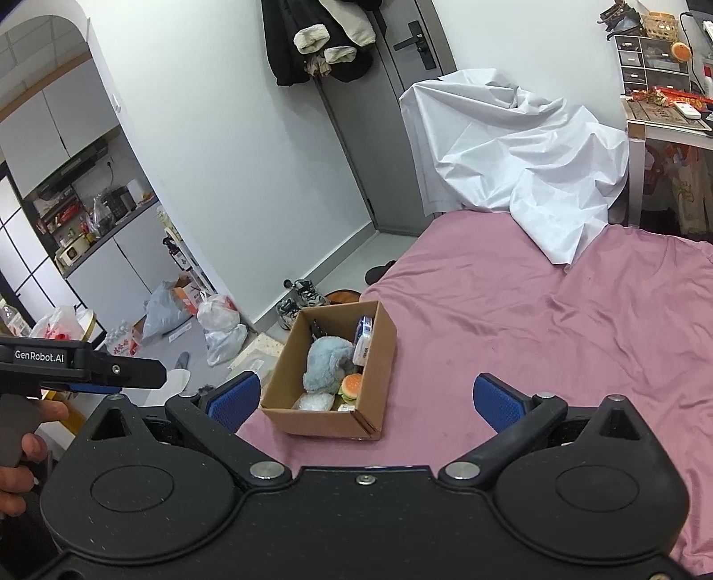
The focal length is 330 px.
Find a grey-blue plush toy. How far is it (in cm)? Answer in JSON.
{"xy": [330, 355], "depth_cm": 49.7}
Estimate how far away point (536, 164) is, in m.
0.765
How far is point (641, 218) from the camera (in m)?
0.727
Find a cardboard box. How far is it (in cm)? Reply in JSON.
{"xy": [365, 421], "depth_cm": 40.8}
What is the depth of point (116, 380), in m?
0.146
